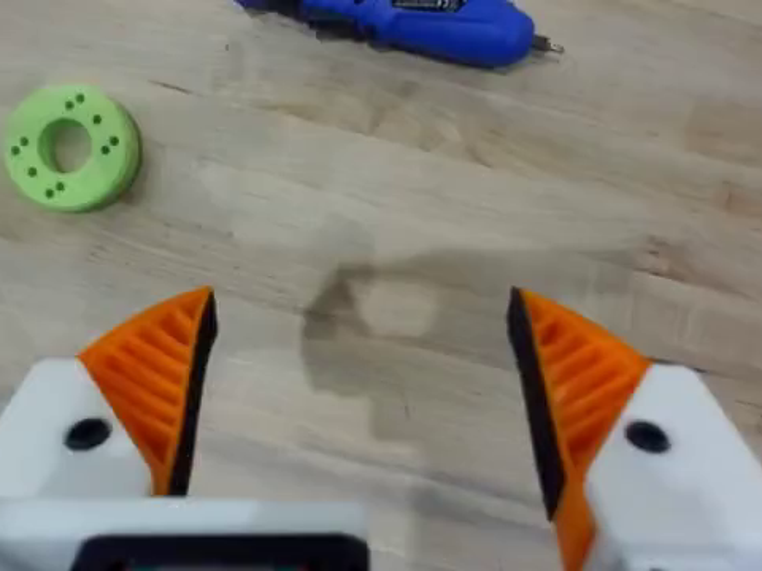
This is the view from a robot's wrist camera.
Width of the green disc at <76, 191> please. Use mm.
91 mm.

